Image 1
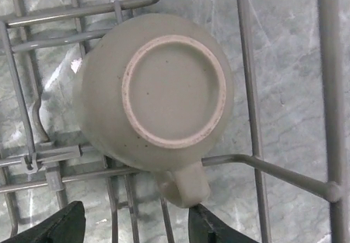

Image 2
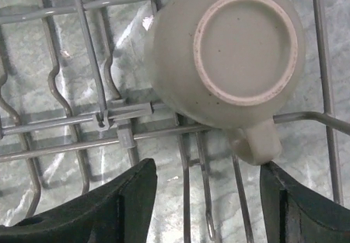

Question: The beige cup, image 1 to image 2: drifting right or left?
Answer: right

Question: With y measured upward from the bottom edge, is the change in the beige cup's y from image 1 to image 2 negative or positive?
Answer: positive

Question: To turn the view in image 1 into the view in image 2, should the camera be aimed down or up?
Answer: down

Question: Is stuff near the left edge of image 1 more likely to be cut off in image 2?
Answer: no

